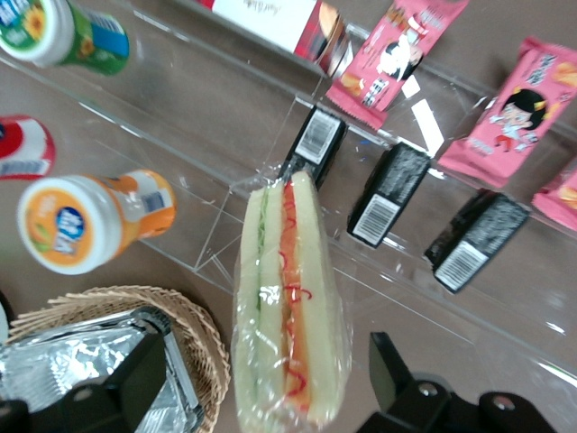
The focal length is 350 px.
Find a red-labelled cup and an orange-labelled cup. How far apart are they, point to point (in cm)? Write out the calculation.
Red-labelled cup: pixel (22, 149), depth ≈ 24.8 cm
Orange-labelled cup: pixel (95, 221), depth ≈ 18.5 cm
Gap in the image plane ≈ 10.2 cm
Depth gap = 24.8 − 18.5 = 6.3 cm
Total distance = √(gap in the image plane² + depth gap²) = √(10.2² + 6.3²) = 12.0 cm
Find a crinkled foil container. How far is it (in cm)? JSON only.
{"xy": [56, 363], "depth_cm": 44.0}
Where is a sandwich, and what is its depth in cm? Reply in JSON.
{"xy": [287, 302], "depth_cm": 18.3}
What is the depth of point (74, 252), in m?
0.190
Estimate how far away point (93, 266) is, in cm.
19.3
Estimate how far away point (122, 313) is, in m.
0.390
